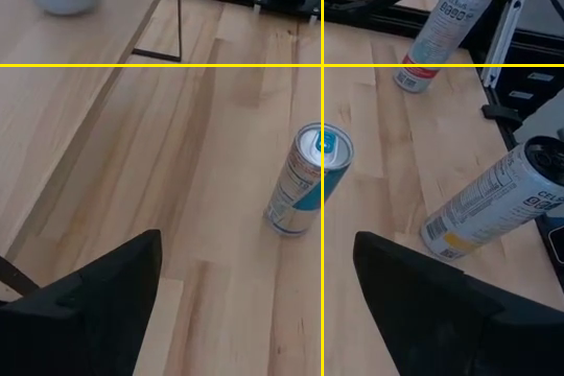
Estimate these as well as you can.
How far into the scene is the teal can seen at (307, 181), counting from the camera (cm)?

29.4 centimetres

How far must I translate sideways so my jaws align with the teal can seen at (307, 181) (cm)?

Right 5.1 centimetres

